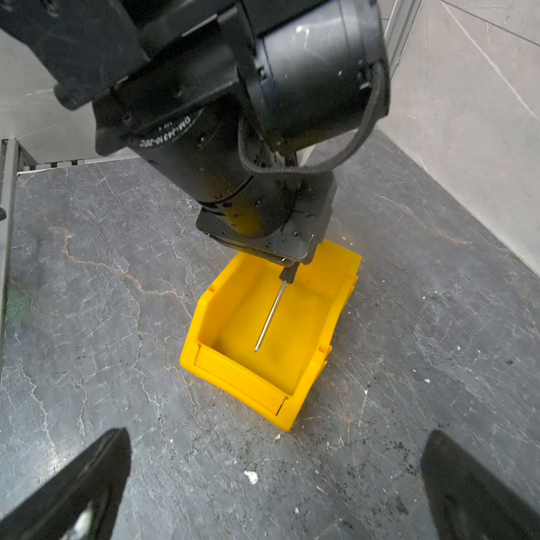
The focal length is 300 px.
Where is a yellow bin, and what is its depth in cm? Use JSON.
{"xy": [300, 321], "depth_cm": 36.8}
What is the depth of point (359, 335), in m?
0.372
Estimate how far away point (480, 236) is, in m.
0.521
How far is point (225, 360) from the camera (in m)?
0.284
